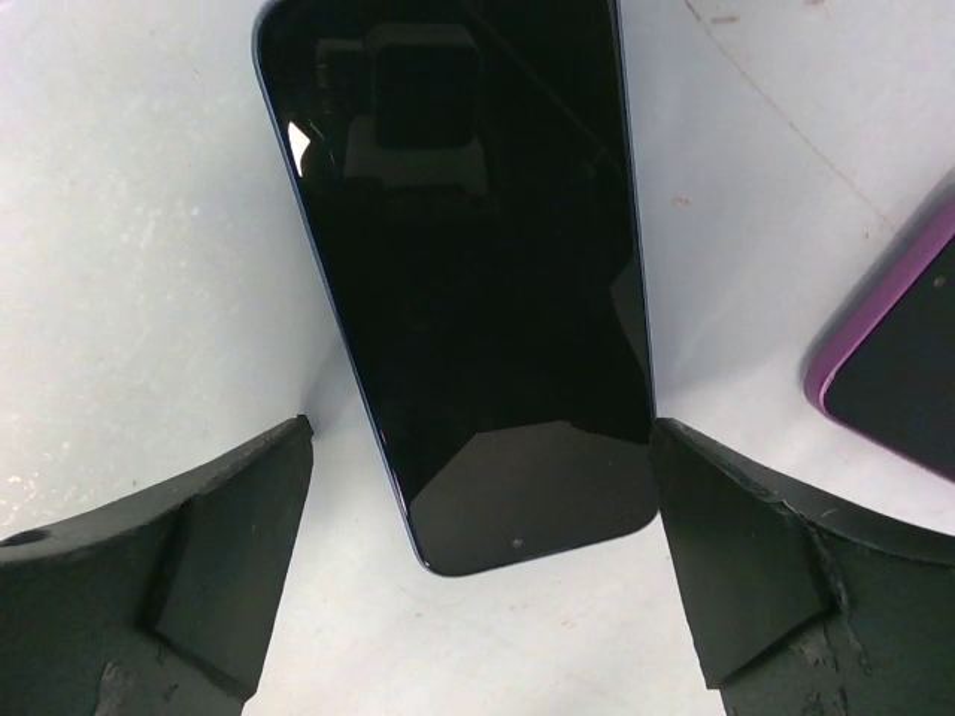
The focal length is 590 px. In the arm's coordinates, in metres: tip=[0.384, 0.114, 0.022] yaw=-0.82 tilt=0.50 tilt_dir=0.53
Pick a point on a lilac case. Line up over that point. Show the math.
Lilac case: at (919, 254)
Going straight down, the gripper lands at: (469, 417)
Offset right in the image ≈ 0.112 m
Offset up in the image ≈ 0.041 m
Image right, in the arm's axes = (cos(yaw), sin(yaw)) = (cos(-0.82), sin(-0.82)) = (0.682, -0.731)
Image up, in the arm's axes = (-sin(yaw), cos(yaw)) = (0.731, 0.682)
Move = offset right × image right + offset up × image up = 0.112 × (0.682, -0.731) + 0.041 × (0.731, 0.682) = (0.106, -0.054) m
New position = tip + move = (0.384, 0.114) + (0.106, -0.054) = (0.490, 0.060) m
Length of the move = √(0.106² + (-0.054)²) = 0.119 m
Lined up before moving (within 0.02 m)? 0.119 ≥ 0.02, so no
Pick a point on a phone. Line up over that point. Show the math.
Phone: at (452, 133)
Going straight down, the gripper lands at: (469, 417)
Offset right in the image ≈ -0.003 m
Offset up in the image ≈ 0.069 m
Image right, in the arm's axes = (cos(yaw), sin(yaw)) = (cos(-0.82), sin(-0.82)) = (0.682, -0.731)
Image up, in the arm's axes = (-sin(yaw), cos(yaw)) = (0.731, 0.682)
Move = offset right × image right + offset up × image up = -0.003 × (0.682, -0.731) + 0.069 × (0.731, 0.682) = (0.048, 0.049) m
New position = tip + move = (0.384, 0.114) + (0.048, 0.049) = (0.432, 0.163) m
Length of the move = √(0.048² + 0.049²) = 0.069 m
Lined up before moving (within 0.02 m)? 0.069 ≥ 0.02, so no
